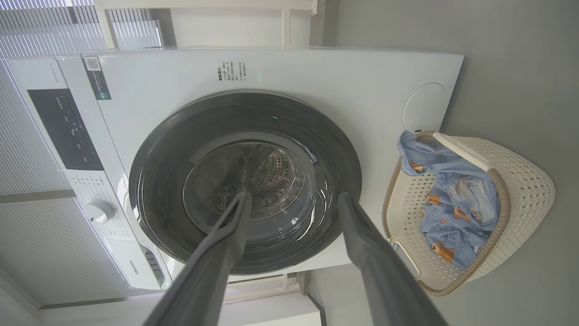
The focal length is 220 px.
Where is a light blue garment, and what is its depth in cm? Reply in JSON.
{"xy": [461, 207], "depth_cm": 38.3}
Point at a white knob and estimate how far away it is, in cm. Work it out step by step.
Position in the image: (99, 211)
Opposite edges: (88, 201), (108, 220)
Span in pixels = √((108 - 88)² + (220 - 201)²) = 28 px
True span ≈ 5.2 cm
Depth = focal length × true span / span in pixels = 220 × 5.2 / 28 = 40.9 cm
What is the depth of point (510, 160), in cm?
32.6
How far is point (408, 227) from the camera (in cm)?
52.7
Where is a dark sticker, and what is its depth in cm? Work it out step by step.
Position in the image: (91, 62)
Opposite edges: (89, 56), (103, 99)
Span in pixels = √((103 - 89)² + (99 - 56)²) = 45 px
True span ≈ 6.4 cm
Depth = focal length × true span / span in pixels = 220 × 6.4 / 45 = 31.3 cm
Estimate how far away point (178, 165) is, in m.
0.40
